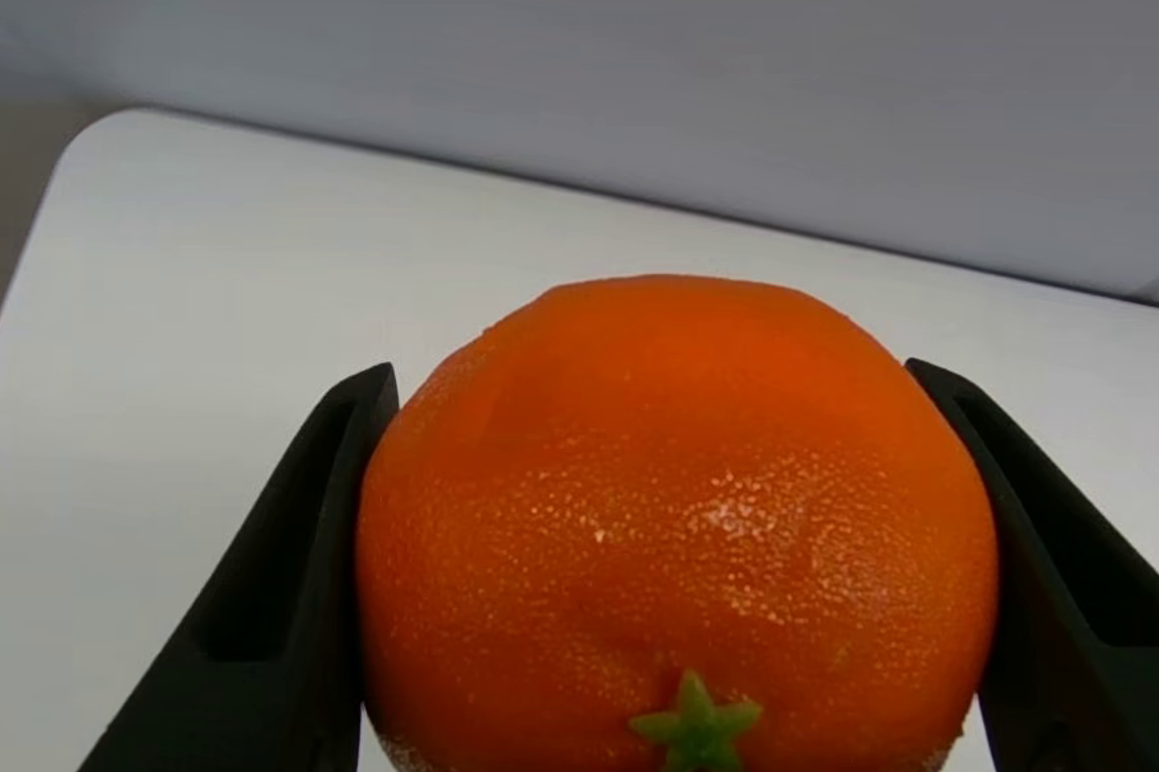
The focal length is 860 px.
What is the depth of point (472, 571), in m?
0.074
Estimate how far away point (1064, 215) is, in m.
0.256
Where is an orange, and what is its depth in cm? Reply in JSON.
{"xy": [678, 564], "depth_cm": 7.0}
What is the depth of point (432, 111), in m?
0.282
